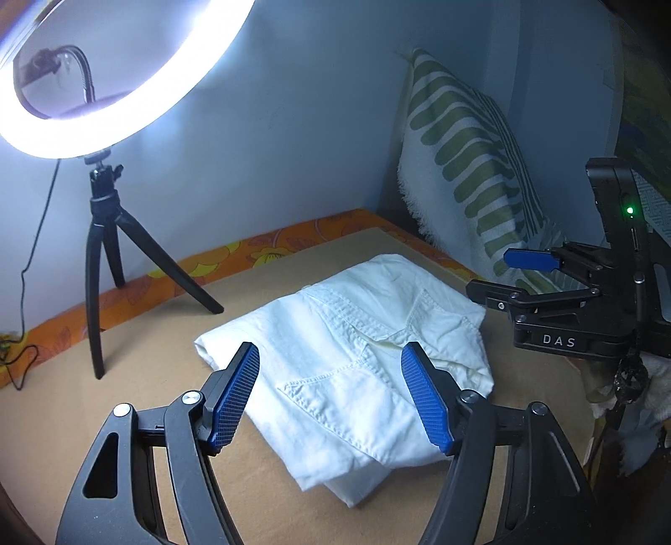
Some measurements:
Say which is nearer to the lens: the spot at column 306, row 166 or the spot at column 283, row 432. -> The spot at column 283, row 432.
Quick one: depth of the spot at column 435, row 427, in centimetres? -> 7 cm.
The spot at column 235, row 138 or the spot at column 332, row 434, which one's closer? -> The spot at column 332, row 434.
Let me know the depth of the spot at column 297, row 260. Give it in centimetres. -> 37 cm.
